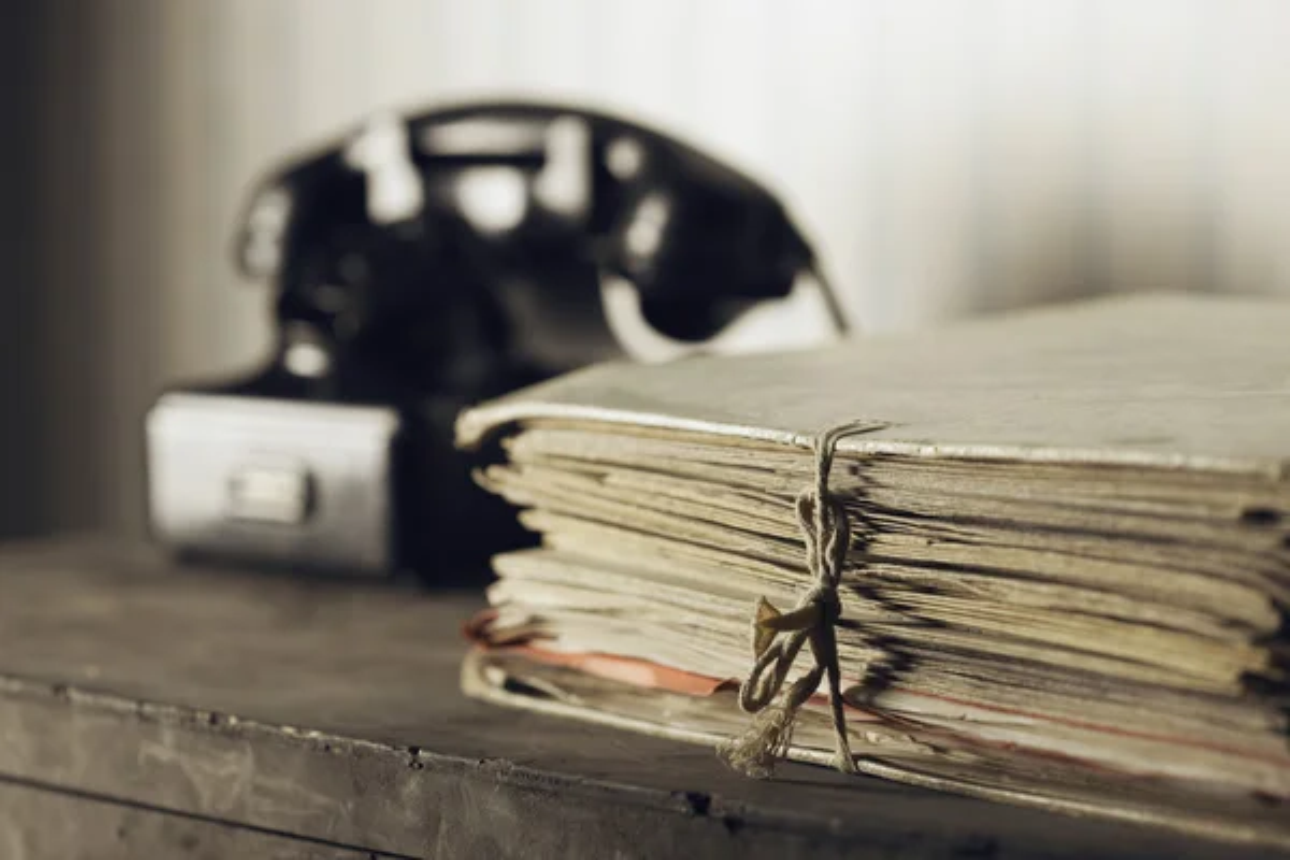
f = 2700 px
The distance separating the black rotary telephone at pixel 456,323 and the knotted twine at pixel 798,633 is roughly thirty-four centimetres.
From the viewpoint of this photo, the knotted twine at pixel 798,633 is sixty-nine centimetres away.
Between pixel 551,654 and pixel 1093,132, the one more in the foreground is pixel 551,654.
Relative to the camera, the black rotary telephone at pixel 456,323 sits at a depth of one hundred centimetres.
